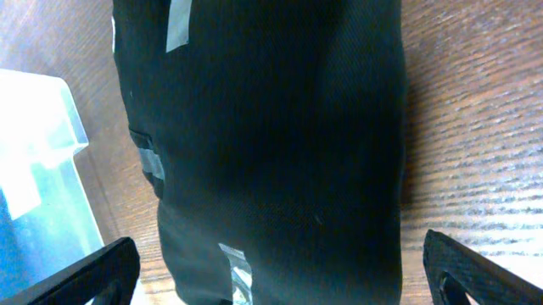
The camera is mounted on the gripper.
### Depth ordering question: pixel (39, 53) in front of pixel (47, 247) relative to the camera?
yes

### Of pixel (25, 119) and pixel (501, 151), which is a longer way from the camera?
Pixel (25, 119), I'd say.

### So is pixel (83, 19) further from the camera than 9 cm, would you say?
yes

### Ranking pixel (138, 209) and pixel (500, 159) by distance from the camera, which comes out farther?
Pixel (138, 209) is further away.

